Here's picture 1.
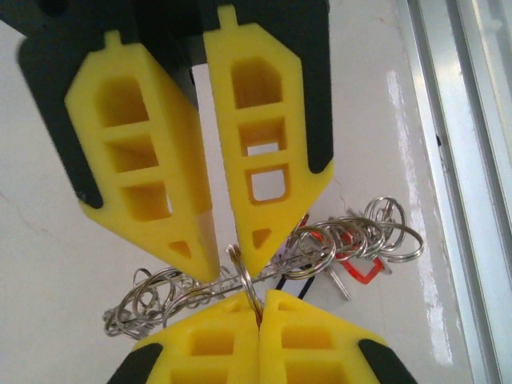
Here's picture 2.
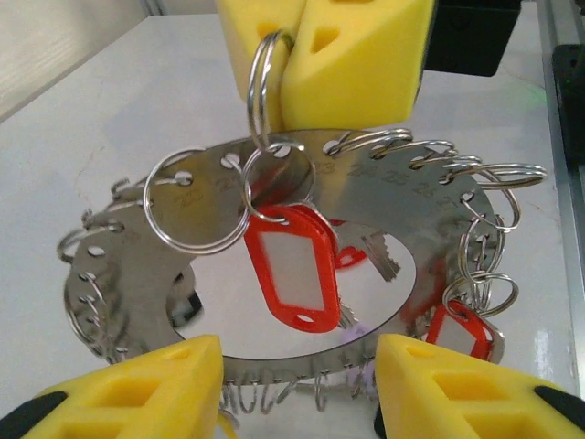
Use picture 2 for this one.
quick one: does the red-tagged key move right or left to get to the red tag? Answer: right
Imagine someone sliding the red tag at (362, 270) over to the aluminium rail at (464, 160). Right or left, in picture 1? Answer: right
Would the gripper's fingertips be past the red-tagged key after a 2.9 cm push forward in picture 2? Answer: yes
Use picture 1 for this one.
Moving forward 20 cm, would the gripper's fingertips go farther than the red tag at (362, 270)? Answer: yes
